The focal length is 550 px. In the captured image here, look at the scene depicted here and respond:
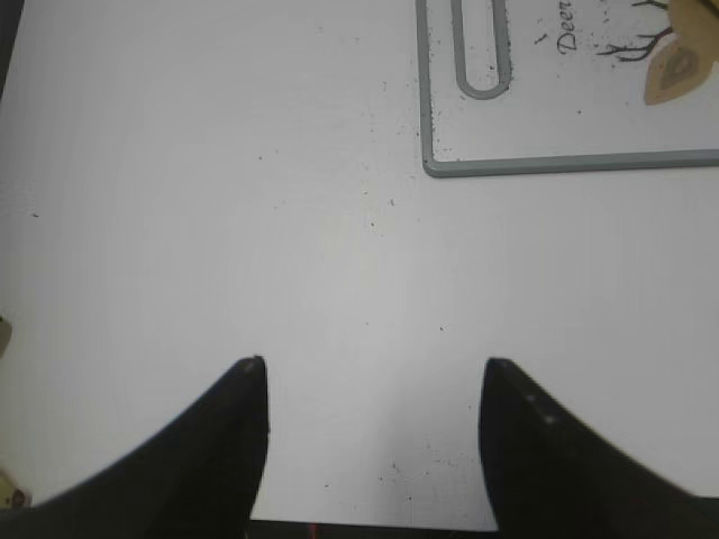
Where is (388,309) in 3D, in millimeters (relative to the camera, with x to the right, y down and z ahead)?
(17, 39, 379)

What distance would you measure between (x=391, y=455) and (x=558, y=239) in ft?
0.602

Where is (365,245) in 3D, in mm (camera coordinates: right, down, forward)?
(2, -5, 393)

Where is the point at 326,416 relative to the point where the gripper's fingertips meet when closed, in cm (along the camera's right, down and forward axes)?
(-2.6, 7.5, 24.3)

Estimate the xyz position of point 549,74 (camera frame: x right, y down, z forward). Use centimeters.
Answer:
(13.8, -13.2, 41.1)

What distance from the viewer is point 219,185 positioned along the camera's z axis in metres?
0.417

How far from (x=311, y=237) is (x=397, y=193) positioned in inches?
2.76

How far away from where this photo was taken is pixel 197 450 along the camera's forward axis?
81 mm

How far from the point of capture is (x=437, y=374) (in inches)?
14.35

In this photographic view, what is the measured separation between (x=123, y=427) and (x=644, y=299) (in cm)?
35.7

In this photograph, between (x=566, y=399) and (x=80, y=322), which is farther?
(x=80, y=322)

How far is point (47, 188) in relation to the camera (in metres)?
0.429

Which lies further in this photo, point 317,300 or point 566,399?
point 317,300

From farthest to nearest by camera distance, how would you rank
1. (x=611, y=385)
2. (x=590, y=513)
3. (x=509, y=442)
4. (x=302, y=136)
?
1. (x=302, y=136)
2. (x=611, y=385)
3. (x=509, y=442)
4. (x=590, y=513)

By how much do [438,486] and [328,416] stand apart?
0.082 metres

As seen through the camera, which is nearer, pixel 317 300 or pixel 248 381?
pixel 248 381

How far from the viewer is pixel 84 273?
407 millimetres

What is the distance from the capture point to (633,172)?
1.282 feet

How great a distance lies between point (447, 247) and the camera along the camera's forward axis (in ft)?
1.272

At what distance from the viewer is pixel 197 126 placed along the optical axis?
43.2cm

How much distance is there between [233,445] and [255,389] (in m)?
0.014

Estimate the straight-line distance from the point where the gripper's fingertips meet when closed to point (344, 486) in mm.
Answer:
258

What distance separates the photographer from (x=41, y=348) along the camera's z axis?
39.4cm

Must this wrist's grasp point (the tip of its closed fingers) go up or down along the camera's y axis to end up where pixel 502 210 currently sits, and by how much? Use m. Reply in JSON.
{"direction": "up", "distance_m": 0.062}

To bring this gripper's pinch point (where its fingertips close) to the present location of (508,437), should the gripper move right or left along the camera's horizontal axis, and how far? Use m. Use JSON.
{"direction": "right", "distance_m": 0.024}

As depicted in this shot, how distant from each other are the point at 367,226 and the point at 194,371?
0.156 m

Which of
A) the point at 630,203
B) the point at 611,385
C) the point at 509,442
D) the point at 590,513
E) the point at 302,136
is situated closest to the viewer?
the point at 590,513
